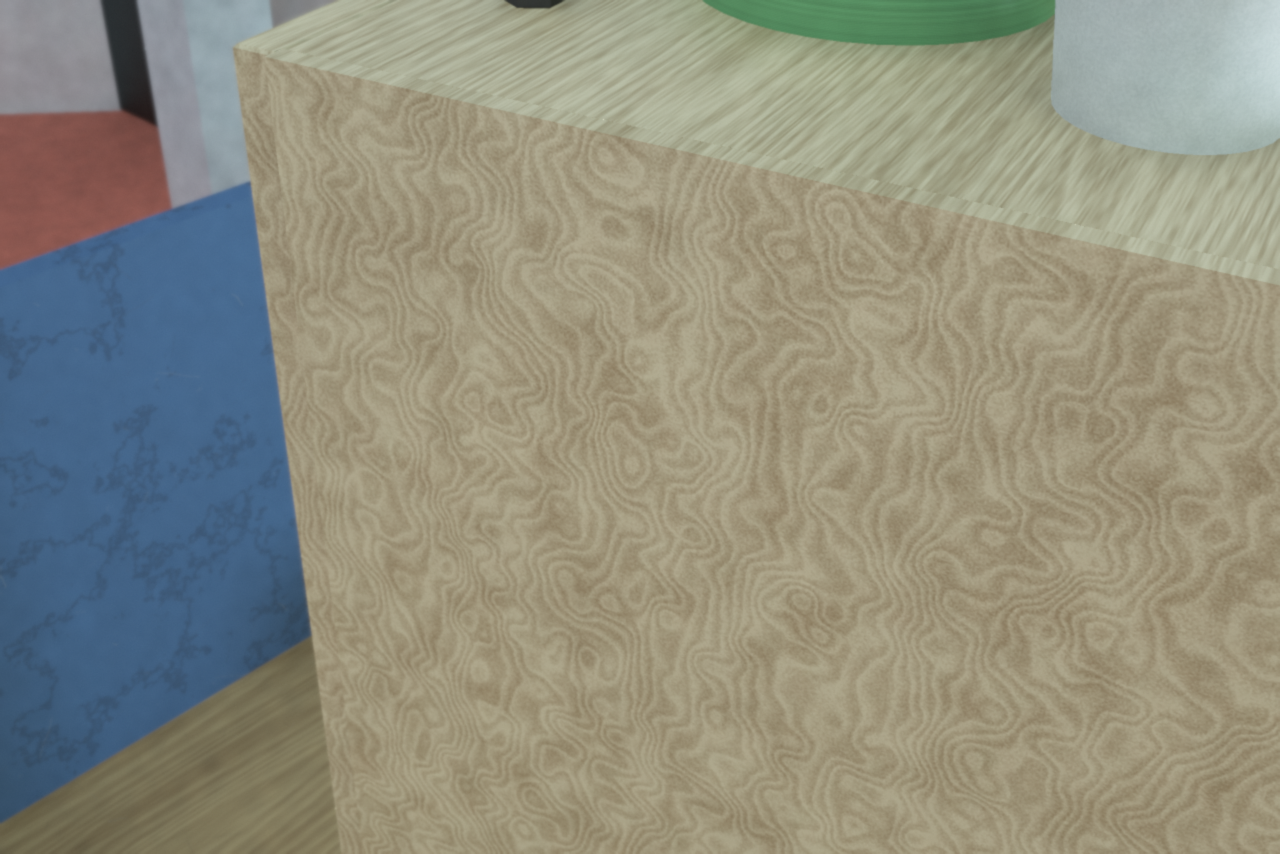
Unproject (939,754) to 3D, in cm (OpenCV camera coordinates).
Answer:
(7.6, 8.3, 37.8)

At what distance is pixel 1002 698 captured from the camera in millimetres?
359

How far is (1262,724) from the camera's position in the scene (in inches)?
12.91

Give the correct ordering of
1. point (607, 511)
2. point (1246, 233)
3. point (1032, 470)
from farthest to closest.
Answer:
point (607, 511)
point (1032, 470)
point (1246, 233)

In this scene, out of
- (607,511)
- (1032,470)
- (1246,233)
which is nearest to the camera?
(1246,233)

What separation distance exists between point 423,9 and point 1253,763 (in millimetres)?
282

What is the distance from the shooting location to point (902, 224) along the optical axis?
1.020 feet

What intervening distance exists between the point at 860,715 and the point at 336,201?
189 millimetres

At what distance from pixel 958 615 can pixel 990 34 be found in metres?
0.15

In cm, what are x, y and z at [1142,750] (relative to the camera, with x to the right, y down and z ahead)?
(11.7, 7.5, 34.7)

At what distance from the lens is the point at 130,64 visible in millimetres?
3596

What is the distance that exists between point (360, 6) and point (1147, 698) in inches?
10.63

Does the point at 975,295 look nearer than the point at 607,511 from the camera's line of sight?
Yes

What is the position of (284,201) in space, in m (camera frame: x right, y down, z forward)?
(-0.094, -0.060, 0.394)

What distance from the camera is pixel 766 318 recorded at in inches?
13.34

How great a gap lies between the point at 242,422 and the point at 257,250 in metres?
0.12

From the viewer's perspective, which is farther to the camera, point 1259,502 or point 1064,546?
point 1064,546

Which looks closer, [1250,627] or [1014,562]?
[1250,627]

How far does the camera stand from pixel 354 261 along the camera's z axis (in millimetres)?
392

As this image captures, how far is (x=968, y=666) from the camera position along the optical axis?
0.36 meters

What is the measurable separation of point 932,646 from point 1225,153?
0.433ft

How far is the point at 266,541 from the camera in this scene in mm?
1076

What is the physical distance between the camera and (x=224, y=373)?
98.8 centimetres
